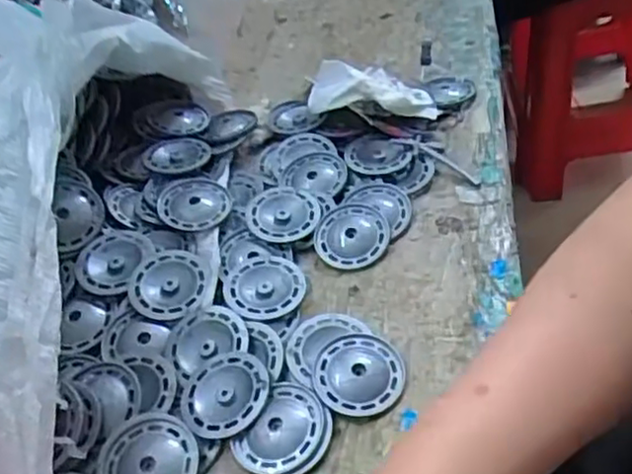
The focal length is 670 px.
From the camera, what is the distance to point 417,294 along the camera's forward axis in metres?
0.465

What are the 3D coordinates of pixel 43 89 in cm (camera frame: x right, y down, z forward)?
(-17.4, -9.5, 44.0)

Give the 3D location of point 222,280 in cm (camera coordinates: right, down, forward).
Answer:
(-6.9, 3.3, 50.3)

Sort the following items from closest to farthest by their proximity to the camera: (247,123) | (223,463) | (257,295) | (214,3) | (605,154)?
1. (223,463)
2. (257,295)
3. (247,123)
4. (214,3)
5. (605,154)

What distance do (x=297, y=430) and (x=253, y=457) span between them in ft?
0.099

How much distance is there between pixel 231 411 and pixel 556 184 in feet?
3.681

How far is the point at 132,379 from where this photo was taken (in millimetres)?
441

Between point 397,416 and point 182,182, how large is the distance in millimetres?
270

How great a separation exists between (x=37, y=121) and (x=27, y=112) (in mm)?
12

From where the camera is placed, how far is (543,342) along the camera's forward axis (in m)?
0.290

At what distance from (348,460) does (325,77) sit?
1.131 feet

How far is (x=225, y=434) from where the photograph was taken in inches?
16.06

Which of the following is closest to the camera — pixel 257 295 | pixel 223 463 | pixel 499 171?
pixel 223 463

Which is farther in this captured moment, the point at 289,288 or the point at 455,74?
the point at 455,74

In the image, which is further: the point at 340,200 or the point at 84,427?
the point at 340,200

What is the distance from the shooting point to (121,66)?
2.034ft

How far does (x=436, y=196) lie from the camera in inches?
20.80

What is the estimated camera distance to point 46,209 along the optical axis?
0.378m

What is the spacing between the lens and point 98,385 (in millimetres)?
444

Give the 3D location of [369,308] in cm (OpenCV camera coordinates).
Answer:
(3.8, 5.0, 46.8)

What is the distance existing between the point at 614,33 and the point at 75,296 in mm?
1434

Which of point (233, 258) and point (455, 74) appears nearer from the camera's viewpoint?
point (233, 258)

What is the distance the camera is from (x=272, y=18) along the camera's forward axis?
2.640 feet
